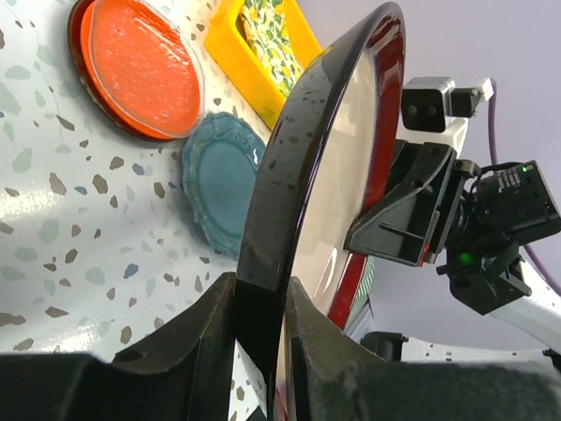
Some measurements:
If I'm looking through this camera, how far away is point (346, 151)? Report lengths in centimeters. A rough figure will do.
22 cm
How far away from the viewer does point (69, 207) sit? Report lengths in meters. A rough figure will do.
0.32 m
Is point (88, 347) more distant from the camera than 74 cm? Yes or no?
No
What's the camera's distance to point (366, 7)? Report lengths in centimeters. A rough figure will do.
79 cm
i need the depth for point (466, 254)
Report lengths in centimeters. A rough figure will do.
38 cm
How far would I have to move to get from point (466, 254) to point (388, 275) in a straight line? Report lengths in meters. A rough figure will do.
0.51 m
